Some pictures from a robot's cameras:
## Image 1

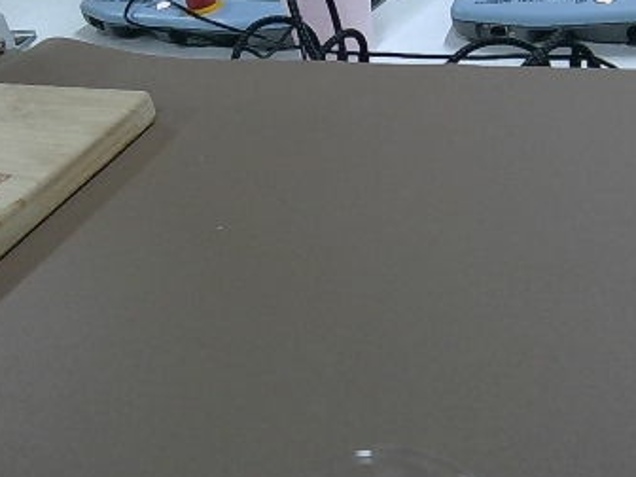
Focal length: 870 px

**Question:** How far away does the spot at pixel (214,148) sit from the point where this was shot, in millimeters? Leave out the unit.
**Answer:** 420

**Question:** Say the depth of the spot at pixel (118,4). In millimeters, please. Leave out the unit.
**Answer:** 845

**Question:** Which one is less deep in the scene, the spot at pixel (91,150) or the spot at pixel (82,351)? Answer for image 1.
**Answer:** spot at pixel (82,351)

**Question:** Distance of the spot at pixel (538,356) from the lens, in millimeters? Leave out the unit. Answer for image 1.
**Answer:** 274

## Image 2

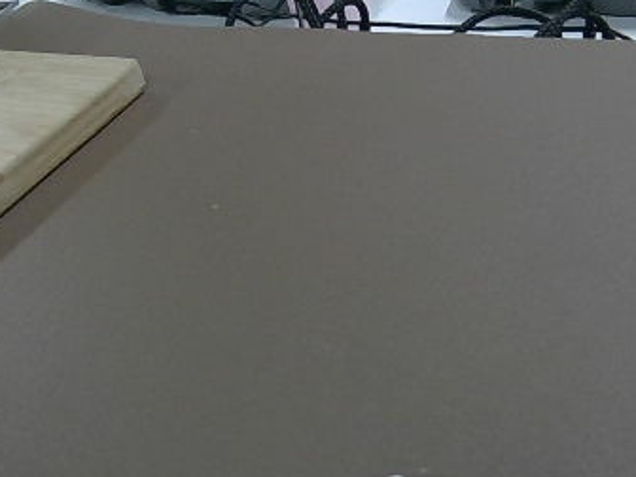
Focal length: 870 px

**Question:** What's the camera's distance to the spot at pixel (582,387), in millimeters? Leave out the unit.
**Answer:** 239

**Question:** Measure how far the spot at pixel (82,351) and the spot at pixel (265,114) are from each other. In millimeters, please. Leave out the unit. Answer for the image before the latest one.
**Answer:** 171

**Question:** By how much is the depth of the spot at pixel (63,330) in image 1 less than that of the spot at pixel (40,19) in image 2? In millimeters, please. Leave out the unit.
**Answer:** 173

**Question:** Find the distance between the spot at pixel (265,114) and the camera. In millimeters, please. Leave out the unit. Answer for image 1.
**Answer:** 440

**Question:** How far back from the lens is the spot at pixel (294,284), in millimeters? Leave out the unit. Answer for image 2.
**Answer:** 293

